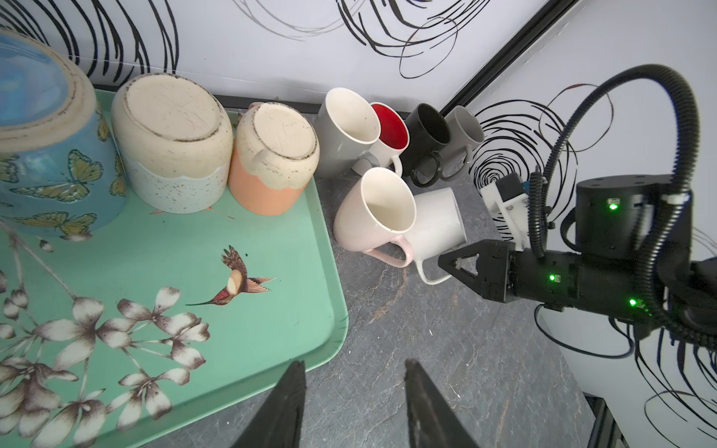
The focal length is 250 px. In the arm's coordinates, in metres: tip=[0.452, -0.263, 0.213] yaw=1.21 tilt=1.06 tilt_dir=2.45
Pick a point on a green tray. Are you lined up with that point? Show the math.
Green tray: pixel (271, 341)
Spot straight below the gripper: (254, 371)
Error right in the image: about 0.013 m
Error up in the image: about 0.026 m
Image right, in the arm's axes = (cos(yaw), sin(yaw)) = (cos(1.21), sin(1.21)) = (0.353, 0.936)
Image up, in the arm's axes = (-sin(yaw), cos(yaw)) = (-0.936, 0.353)
Move = error right * image right + error up * image up = 0.013 * (0.353, 0.936) + 0.026 * (-0.936, 0.353) = (-0.020, 0.021) m
Goal = tip + move = (0.452, -0.263) + (-0.020, 0.021) = (0.432, -0.242) m
Distance to move = sqrt((-0.020)^2 + 0.021^2) = 0.029 m
Lined up (within 0.02 m)? 0.029 >= 0.02, so no
